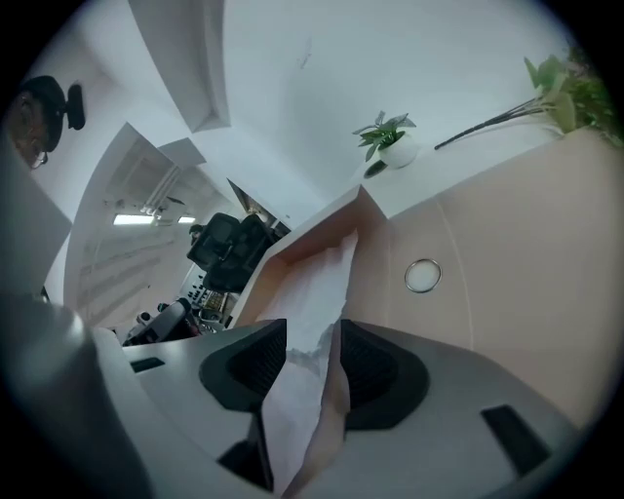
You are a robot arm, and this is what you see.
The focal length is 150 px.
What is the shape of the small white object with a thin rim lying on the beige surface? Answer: The object is round.
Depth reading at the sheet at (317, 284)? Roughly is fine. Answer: 7 in
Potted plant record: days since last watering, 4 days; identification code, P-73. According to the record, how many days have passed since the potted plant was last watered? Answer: The potted plant was last watered 4 days ago.
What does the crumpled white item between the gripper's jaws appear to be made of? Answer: Paper or a similar thin material.
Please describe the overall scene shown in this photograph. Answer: The photograph is a wide, circular view from a gripper whose dark jaws are around a crumpled white sheet. Beyond the gripper are a beige surface, greenery against a pale wall, and a room with lights and dark equipment. A person wearing a dark cap and glasses is partly visible at the left edge.
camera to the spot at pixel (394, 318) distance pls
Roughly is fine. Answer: 4 in
